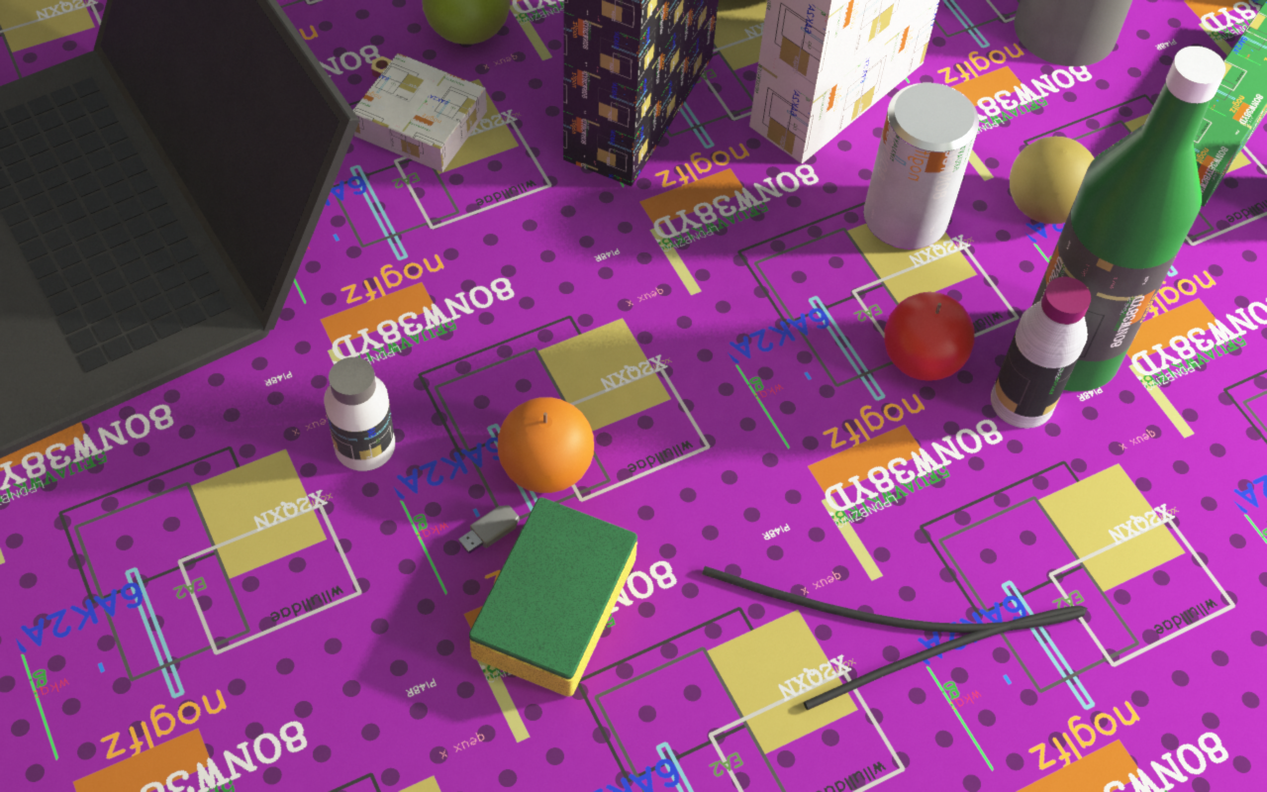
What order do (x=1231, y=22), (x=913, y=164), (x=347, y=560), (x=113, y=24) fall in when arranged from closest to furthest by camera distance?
(x=347, y=560)
(x=913, y=164)
(x=113, y=24)
(x=1231, y=22)

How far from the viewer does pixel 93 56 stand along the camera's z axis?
1354 millimetres

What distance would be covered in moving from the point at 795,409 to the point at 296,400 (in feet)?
1.18

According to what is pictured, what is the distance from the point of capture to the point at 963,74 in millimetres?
1396

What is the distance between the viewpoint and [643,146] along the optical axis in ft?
4.27

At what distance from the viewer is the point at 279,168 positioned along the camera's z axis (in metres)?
1.17

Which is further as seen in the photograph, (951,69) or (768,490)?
(951,69)

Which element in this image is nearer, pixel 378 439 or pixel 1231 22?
pixel 378 439

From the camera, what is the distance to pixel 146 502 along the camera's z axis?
1.15 metres

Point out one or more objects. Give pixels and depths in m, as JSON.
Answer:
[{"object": "bottle", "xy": [1042, 354], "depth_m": 1.135}]

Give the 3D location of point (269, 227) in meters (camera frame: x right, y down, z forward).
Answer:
(-0.259, -0.120, 1.191)

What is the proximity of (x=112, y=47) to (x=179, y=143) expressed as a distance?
0.414 feet

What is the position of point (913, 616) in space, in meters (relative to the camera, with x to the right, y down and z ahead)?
(0.188, 0.148, 1.126)

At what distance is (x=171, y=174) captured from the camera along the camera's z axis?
129.0 centimetres

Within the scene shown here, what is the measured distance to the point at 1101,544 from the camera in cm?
116.1

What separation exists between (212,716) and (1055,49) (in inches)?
33.70

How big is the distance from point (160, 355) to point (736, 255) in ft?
1.42

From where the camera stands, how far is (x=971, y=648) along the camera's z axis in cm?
111.5
